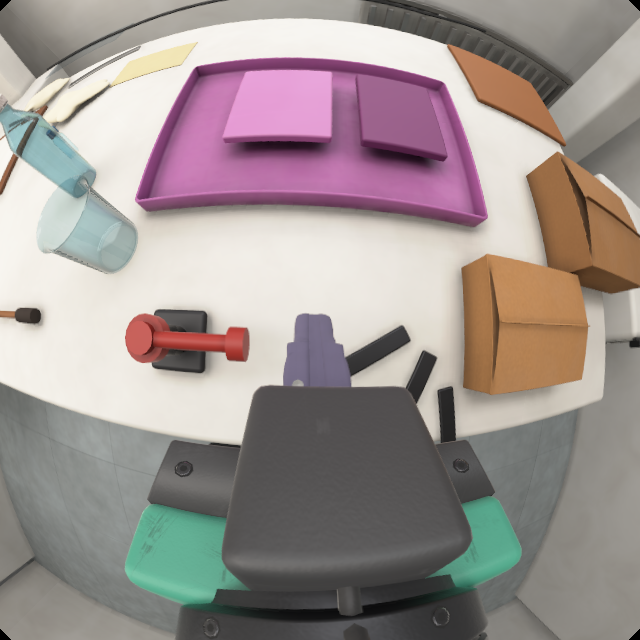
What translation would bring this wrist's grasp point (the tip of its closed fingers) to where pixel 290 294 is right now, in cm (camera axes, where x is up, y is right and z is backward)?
(3.4, -3.1, -14.9)

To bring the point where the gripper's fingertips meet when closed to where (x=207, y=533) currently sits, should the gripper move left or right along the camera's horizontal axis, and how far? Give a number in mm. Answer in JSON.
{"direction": "left", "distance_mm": 17}

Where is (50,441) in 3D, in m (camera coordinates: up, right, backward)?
(-0.747, -1.657, -0.918)

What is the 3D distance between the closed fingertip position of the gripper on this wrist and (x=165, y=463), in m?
0.127

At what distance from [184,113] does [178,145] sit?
8.7cm

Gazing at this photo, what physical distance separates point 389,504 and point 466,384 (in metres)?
0.346

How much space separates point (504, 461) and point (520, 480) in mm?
261

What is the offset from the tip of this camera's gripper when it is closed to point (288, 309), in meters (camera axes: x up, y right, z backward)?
(0.016, -0.033, -0.147)

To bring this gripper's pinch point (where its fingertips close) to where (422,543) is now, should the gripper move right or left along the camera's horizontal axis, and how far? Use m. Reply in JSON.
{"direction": "right", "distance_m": 0.016}

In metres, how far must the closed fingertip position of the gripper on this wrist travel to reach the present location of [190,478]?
0.127

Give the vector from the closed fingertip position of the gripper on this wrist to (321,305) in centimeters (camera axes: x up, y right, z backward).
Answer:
(2.1, 0.6, -15.0)

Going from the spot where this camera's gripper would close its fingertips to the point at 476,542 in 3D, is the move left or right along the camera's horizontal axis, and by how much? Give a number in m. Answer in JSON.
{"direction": "right", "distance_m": 0.036}

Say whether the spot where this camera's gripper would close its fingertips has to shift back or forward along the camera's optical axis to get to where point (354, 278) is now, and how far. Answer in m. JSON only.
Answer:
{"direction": "forward", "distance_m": 0.156}

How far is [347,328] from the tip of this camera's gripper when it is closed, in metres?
0.154

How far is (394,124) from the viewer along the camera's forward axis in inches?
11.98

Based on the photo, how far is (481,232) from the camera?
0.347 m

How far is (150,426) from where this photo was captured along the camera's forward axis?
0.945 ft

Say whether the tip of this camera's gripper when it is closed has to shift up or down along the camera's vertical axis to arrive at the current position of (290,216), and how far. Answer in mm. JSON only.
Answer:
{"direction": "up", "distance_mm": 137}

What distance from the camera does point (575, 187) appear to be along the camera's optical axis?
263 mm

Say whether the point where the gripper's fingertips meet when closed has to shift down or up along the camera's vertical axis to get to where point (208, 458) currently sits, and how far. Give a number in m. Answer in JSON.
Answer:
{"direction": "down", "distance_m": 0.029}
